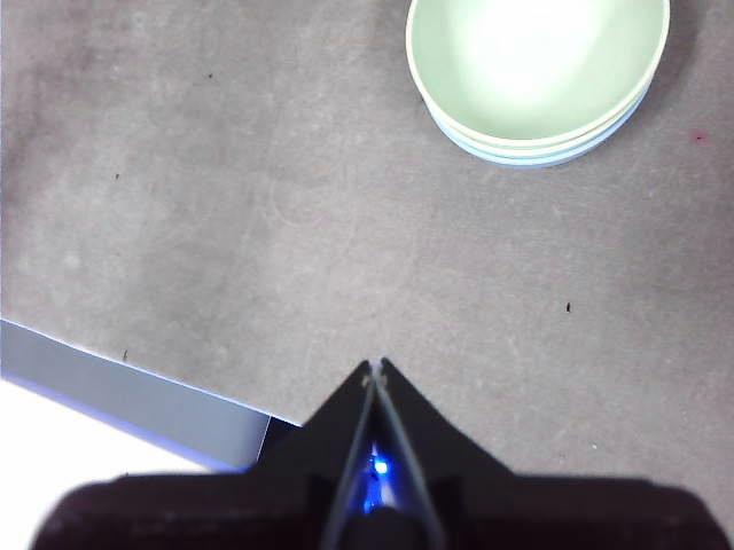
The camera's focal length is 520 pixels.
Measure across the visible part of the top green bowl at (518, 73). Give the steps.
Real size ≈ 12.7 cm
Opposite edges: (412, 73), (653, 73)
Size in pixels = 653 - 412 = 241 px
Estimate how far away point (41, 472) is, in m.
0.441
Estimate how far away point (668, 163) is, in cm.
32.8
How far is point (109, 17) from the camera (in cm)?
49.2
